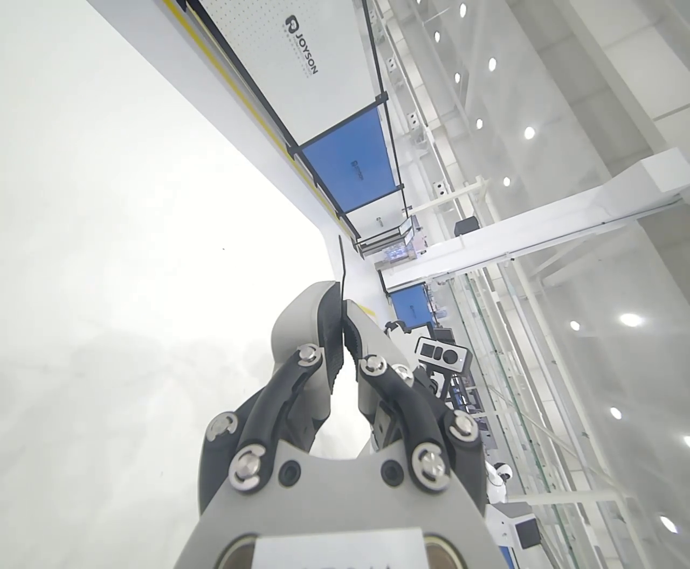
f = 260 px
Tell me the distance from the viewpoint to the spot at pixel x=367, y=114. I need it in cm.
221.2 cm
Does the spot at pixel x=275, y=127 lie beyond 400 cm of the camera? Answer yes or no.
No
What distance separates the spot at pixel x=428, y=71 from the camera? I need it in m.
5.286 m
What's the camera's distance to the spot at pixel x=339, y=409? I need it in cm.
48.1 cm
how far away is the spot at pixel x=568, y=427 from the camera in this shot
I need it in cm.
434.6 cm
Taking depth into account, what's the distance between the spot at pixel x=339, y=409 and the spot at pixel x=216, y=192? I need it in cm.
43.0 cm
